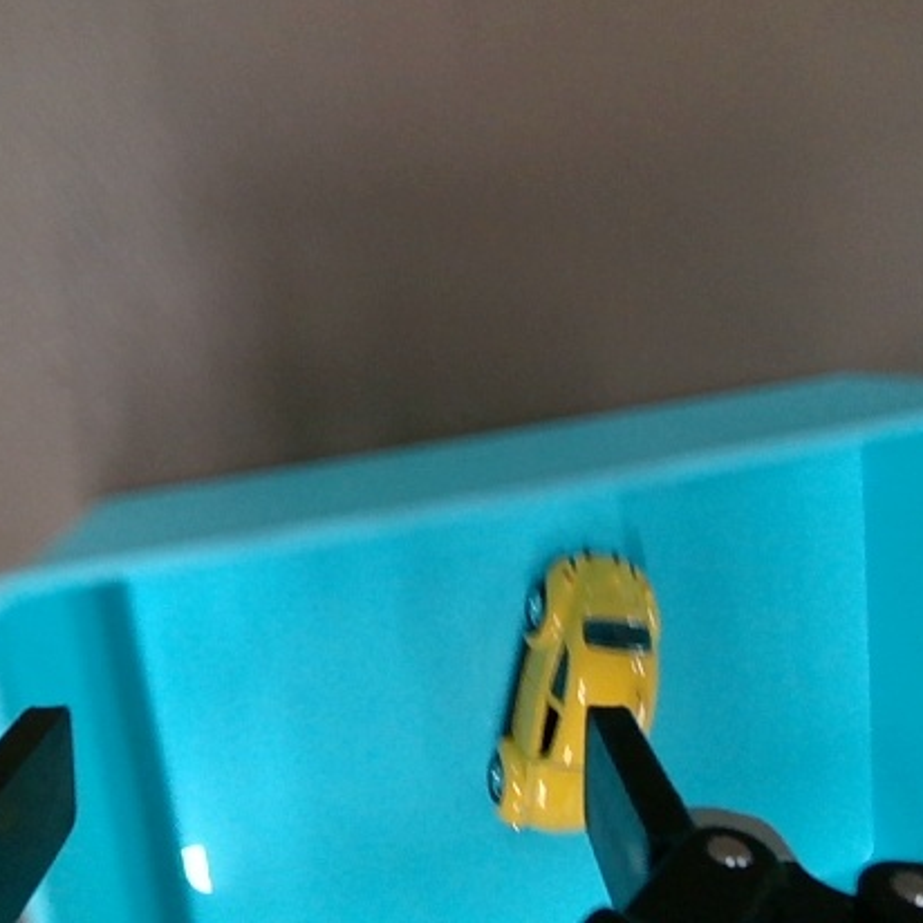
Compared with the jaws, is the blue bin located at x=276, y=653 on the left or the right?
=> Left.
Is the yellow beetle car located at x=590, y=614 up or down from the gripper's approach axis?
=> Down.
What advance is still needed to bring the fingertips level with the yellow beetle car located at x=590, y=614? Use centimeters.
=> Around 12.9 cm.
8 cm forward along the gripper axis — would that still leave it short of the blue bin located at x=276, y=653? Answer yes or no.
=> Yes.
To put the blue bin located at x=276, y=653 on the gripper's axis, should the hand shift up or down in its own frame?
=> Down.
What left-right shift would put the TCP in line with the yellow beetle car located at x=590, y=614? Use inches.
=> 3.1 in to the right.
